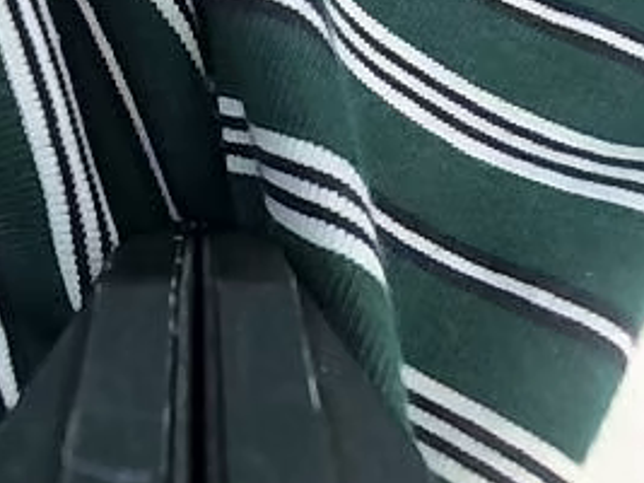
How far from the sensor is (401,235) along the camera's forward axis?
10.1 cm

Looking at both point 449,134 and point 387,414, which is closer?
point 387,414

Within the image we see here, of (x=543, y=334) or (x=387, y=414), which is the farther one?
(x=543, y=334)

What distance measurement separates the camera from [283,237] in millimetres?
82

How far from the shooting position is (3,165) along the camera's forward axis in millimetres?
88

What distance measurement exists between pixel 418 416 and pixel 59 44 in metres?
0.066

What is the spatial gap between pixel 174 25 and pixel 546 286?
0.058m

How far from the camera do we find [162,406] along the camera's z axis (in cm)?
6.1

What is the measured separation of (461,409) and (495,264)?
19 millimetres

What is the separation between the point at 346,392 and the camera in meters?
0.066

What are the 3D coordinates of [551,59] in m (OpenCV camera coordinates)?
(0.033, -0.027, 0.117)

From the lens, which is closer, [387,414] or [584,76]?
[387,414]

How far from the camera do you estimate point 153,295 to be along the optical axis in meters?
0.072

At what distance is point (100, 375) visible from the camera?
6.2cm

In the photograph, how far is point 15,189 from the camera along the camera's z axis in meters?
0.088

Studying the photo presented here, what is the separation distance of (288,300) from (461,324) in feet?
0.108

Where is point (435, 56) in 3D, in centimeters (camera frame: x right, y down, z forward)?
(1.6, -2.7, 11.3)

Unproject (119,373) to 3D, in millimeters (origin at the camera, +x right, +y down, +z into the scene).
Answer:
(-18, 12, 63)

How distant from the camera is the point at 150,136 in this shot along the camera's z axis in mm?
92

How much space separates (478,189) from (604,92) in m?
0.026

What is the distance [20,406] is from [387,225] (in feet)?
0.186
